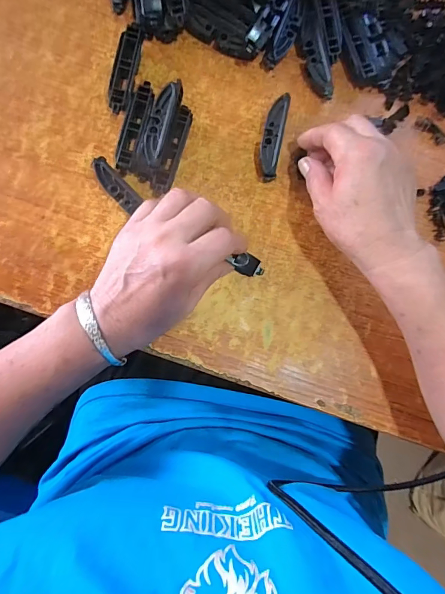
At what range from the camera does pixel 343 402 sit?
1.157 feet

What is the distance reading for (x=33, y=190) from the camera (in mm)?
344

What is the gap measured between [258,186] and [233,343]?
0.148m

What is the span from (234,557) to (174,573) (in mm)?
37

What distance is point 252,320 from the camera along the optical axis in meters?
0.352

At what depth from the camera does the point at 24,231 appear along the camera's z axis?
33.9 centimetres

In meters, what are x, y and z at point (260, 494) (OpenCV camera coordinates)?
(0.026, 0.134, 0.259)

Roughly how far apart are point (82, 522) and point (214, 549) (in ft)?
0.279

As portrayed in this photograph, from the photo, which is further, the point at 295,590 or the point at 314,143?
the point at 314,143

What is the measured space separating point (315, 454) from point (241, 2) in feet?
1.467

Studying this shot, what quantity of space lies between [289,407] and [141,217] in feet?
0.951

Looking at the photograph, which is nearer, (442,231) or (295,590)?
(295,590)

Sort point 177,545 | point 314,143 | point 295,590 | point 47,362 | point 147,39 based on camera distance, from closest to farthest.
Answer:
point 295,590 → point 177,545 → point 47,362 → point 314,143 → point 147,39

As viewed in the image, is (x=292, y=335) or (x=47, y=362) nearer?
(x=47, y=362)

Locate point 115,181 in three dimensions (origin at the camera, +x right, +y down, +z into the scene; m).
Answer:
(-0.092, -0.099, 0.334)

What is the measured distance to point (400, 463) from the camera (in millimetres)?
931

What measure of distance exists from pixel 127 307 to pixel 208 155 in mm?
170

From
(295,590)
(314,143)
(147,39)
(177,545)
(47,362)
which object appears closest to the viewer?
(295,590)

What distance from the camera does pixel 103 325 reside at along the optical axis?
0.279m

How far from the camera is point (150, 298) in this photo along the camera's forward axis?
0.896 feet

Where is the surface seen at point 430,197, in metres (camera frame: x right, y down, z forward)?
(0.199, -0.095, 0.372)

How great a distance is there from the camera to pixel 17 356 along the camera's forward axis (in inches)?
10.88

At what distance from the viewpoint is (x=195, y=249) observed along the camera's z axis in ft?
0.895
